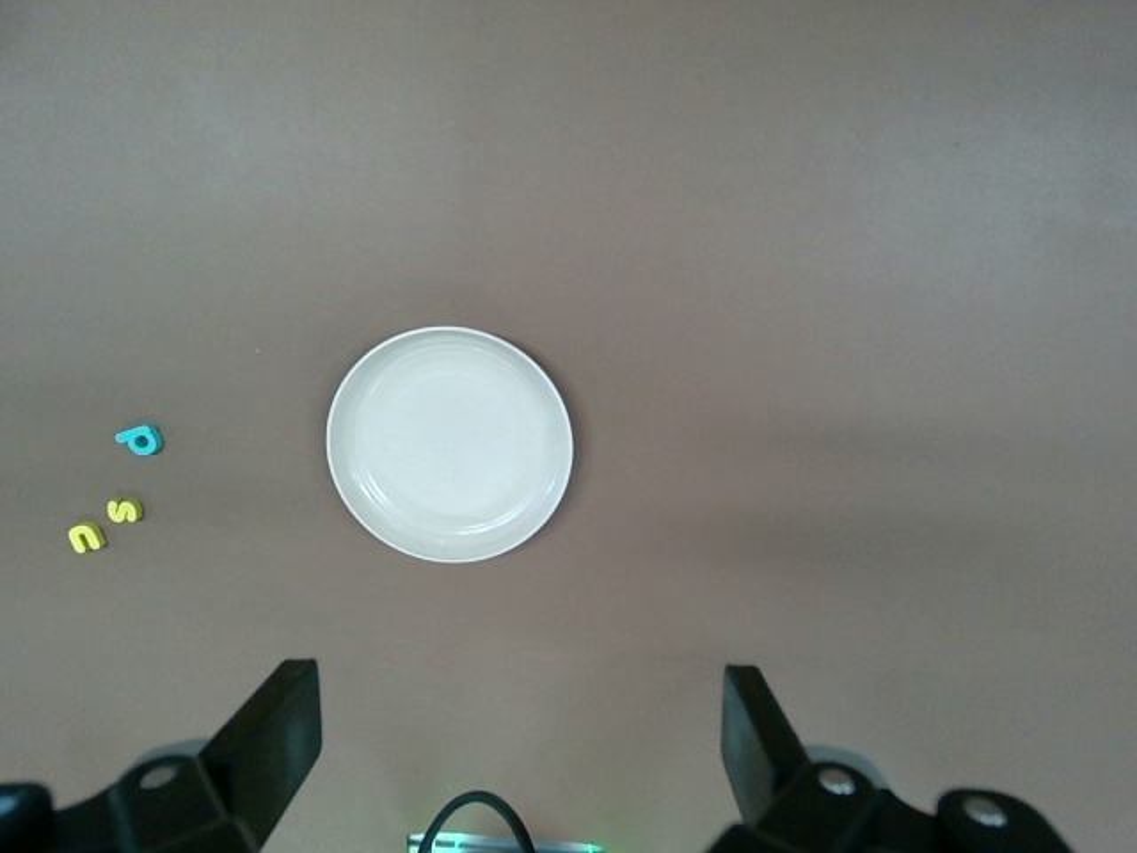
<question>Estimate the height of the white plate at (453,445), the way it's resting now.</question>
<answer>1.7 cm</answer>
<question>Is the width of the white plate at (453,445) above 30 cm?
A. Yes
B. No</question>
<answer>B.</answer>
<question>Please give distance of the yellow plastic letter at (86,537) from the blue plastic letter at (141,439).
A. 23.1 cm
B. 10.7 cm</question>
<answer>B.</answer>
